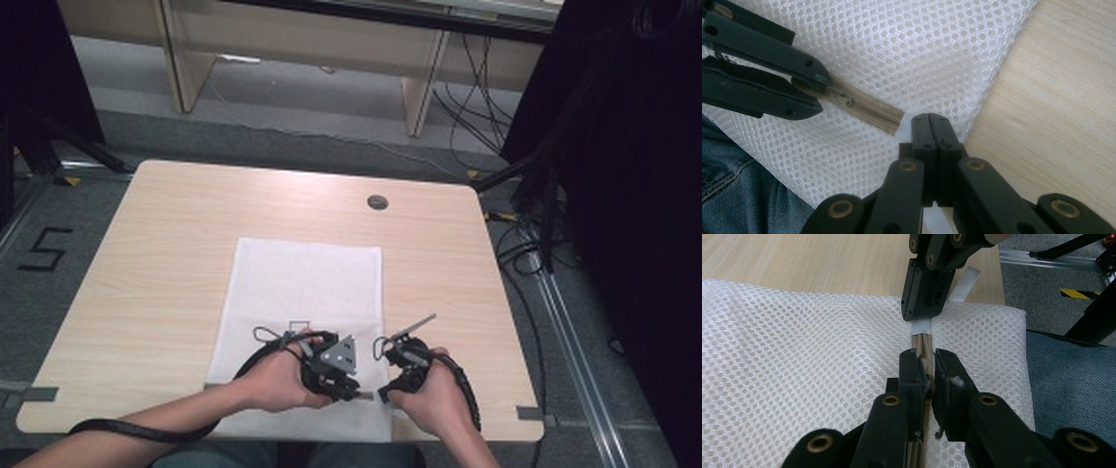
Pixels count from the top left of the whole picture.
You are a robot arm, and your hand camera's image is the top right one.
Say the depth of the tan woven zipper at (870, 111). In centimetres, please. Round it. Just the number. 12
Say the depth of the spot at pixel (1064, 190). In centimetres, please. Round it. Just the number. 10
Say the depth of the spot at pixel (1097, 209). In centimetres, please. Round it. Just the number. 10
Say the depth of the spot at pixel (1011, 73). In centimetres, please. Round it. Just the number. 10
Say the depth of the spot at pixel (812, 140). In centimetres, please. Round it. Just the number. 13
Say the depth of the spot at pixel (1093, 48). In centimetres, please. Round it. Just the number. 9
